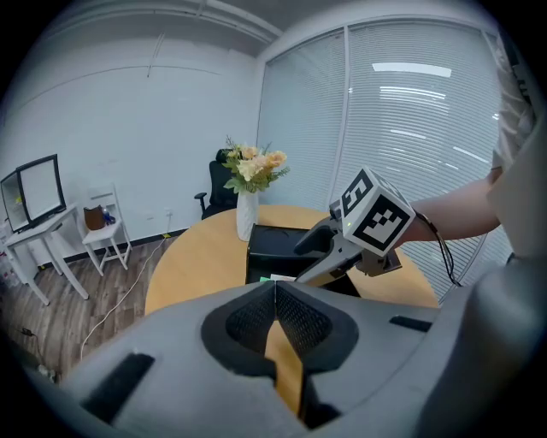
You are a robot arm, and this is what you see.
How far back from the lens is the point at (230, 198)? Answer in meters. Format: JSON Answer: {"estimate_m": 1.7}
What's the z-distance of the point at (177, 191) from the camera? Answer in meters. Format: JSON Answer: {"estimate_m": 1.4}
Tell me if the point at (278, 147) is beyond 0.8 m from the camera. Format: JSON Answer: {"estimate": true}
the depth at the point at (188, 180)? Answer in meters. Format: JSON Answer: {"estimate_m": 1.4}
I want to know how far the point at (264, 216) is from the camera. Answer in meters. Format: JSON Answer: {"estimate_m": 0.7}
Report the depth value at the point at (277, 196). Answer in meters. Format: JSON Answer: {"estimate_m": 1.4}
Estimate the true distance between the point at (277, 196) and the point at (264, 216). Answer in meters. Format: JSON Answer: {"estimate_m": 0.8}
is the point at (366, 191) closer than 0.09 m to the camera
Format: JSON Answer: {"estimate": false}
